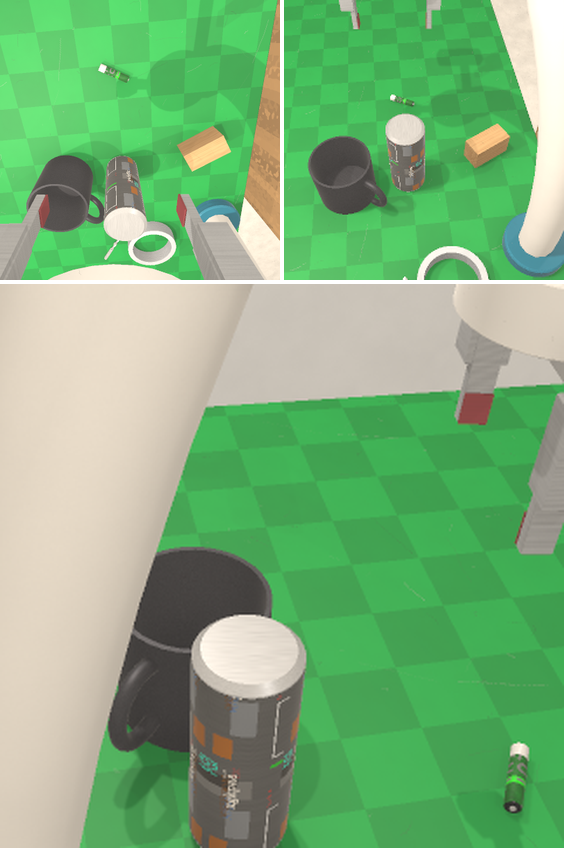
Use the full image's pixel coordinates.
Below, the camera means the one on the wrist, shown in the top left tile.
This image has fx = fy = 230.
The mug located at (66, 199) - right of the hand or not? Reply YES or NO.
NO.
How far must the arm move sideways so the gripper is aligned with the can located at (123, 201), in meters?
right: 0.012
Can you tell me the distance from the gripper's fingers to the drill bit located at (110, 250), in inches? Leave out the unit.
14.4
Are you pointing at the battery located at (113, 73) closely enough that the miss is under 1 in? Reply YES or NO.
NO.
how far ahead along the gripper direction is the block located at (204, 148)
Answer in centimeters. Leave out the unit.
17.8
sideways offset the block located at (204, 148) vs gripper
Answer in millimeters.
right: 134
